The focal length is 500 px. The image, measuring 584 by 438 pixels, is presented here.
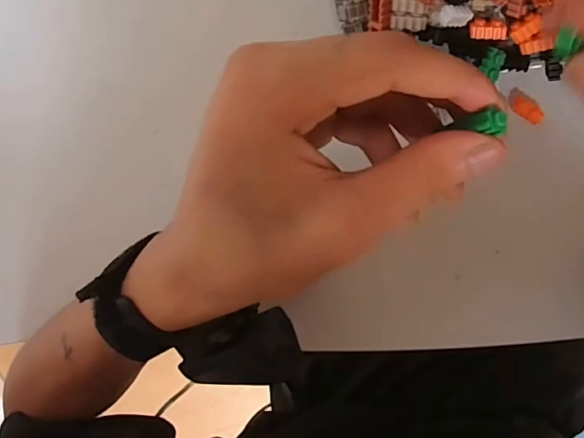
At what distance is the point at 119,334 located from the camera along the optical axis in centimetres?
19.9

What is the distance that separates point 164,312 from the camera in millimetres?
183

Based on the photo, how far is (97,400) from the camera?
27.5 cm

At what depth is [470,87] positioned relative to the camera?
5.49 inches

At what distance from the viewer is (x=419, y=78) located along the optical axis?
0.446 ft

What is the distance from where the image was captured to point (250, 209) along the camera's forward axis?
14.6 cm

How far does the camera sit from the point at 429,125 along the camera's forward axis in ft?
0.553
